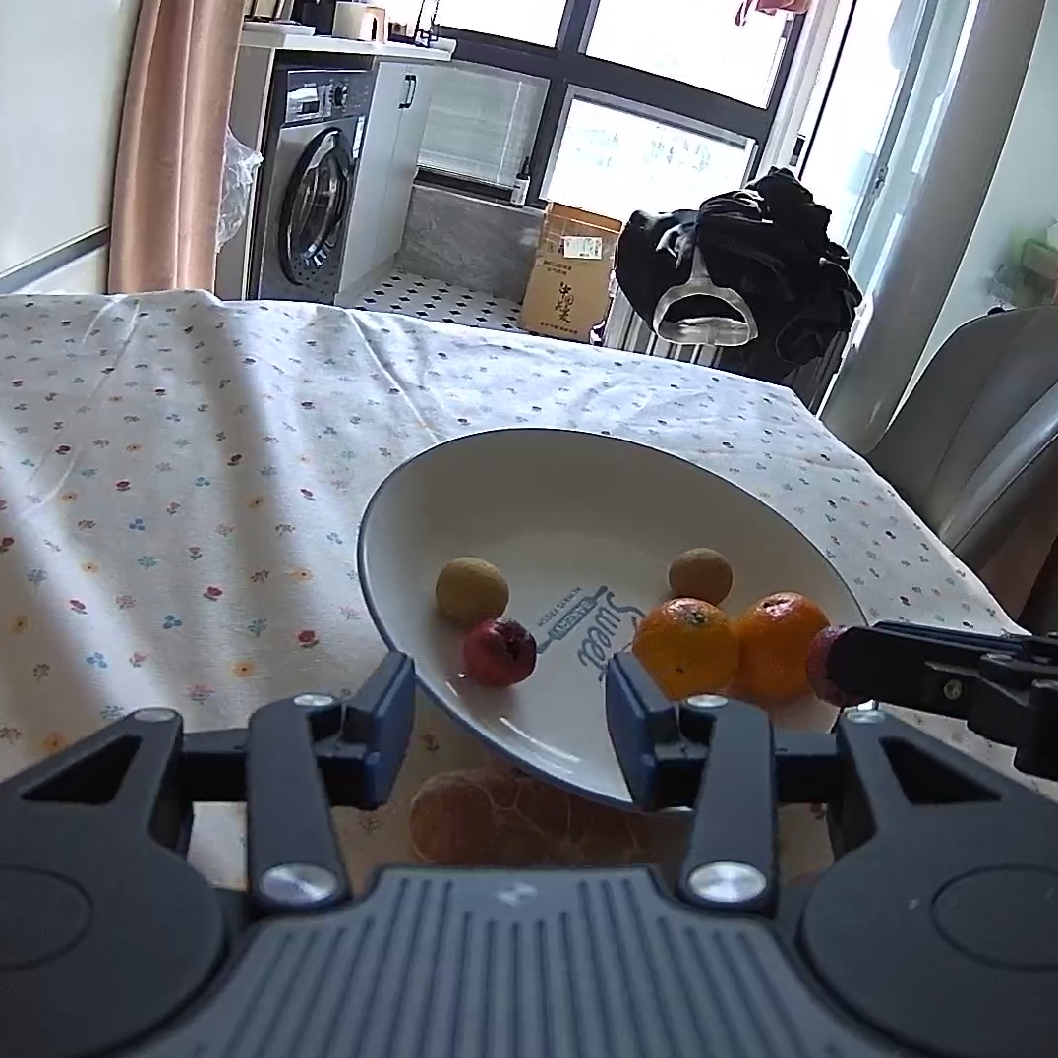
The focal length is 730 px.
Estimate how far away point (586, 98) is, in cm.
253.8
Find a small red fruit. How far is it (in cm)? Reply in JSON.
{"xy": [498, 652], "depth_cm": 24.6}
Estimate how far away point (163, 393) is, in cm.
36.8
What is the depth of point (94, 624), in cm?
22.5
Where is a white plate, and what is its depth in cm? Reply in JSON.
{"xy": [424, 519], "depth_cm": 29.2}
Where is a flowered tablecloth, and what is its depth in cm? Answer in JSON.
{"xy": [30, 480], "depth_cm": 27.9}
